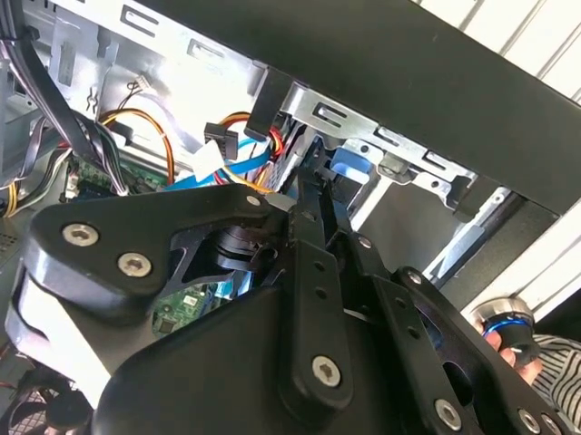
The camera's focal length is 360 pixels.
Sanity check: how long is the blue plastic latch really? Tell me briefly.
I make the blue plastic latch about 0.016 metres.
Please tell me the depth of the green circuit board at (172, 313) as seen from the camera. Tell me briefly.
Depth: 0.402 metres.
